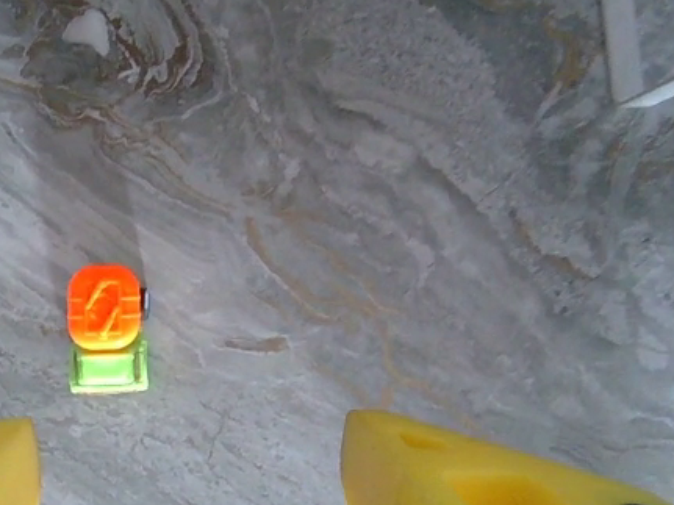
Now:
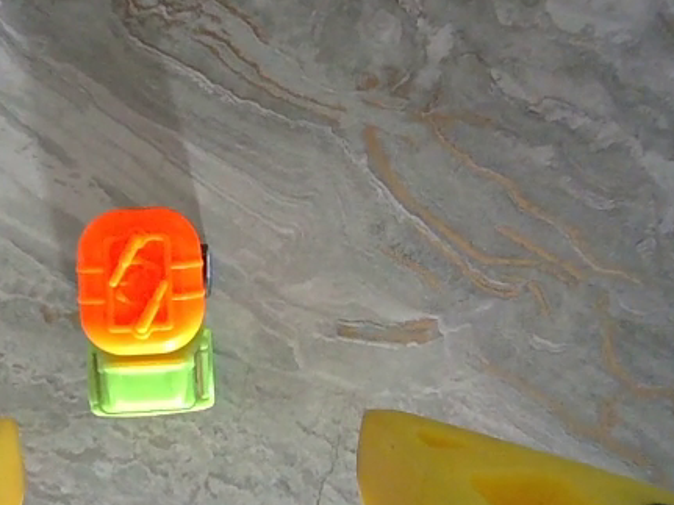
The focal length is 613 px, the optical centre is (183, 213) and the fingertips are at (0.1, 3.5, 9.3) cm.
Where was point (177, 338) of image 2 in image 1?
[123, 339]
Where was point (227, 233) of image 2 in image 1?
[159, 281]
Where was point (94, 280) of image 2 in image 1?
[77, 305]
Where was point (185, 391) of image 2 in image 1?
[128, 374]
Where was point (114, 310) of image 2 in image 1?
[88, 322]
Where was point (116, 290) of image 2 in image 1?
[89, 311]
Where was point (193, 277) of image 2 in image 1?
[134, 305]
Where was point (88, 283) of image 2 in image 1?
[73, 307]
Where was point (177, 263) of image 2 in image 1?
[125, 296]
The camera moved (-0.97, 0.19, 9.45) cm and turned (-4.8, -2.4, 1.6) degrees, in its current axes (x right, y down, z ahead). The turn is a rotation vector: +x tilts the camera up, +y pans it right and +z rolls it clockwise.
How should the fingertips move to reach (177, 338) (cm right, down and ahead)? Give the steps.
Match in image 1: (123, 339)
Lens distortion: small
Corrected for the turn = (123, 339) rotated by (4.8, 2.4, -1.6) degrees = (152, 287)
Shift in y = 287 - 338 = -51 px
Pixels from centre = 287 - 213 = 74 px
Depth = (focal length * move down - pixels from centre * move ahead) / shift = (613 * 0.19 - 74 * 9.45) / (-51) = (116.47 - 699.3) / (-51) = -582.83 / (-51) = 11.4 cm
Right of the camera = (x - centre x) * depth / focal length = (177 - 183) * 11.4 / 613 = -0.1 cm
Down from the camera = (y - centre y) * depth / focal length = (338 - 213) * 11.4 / 613 = 2.3 cm
From the fingertips = (right, down, depth) - fingertips = (-0.1, 2.3, 11.4) - (0.1, 3.5, 9.3) = (-0.2, -1.2, 2.1) cm
Between the fingers? no
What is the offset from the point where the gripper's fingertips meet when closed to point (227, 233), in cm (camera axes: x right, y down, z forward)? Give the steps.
Match in image 1: (159, 281)
Lens distortion: small
Corrected for the turn = (159, 281) rotated by (4.8, 2.4, -1.6) degrees = (186, 230)
Shift in x = 186 - 227 = -41 px
Pixels from centre = 186 - 183 = 3 px
Depth = (focal length * move right - pixels from centre * move ahead) / shift = (613 * (-0.97) - 3 * 9.45) / (-41) = (-594.61 - 28.35) / (-41) = -622.96 / (-41) = 15.2 cm
Right of the camera = (x - centre x) * depth / focal length = (227 - 183) * 15.2 / 613 = 1.1 cm
Down from the camera = (y - centre y) * depth / focal length = (233 - 213) * 15.2 / 613 = 0.5 cm
From the fingertips = (right, down, depth) - fingertips = (1.1, 0.5, 15.2) - (0.1, 3.5, 9.3) = (1.0, -3.0, 5.9) cm
Between the fingers? no
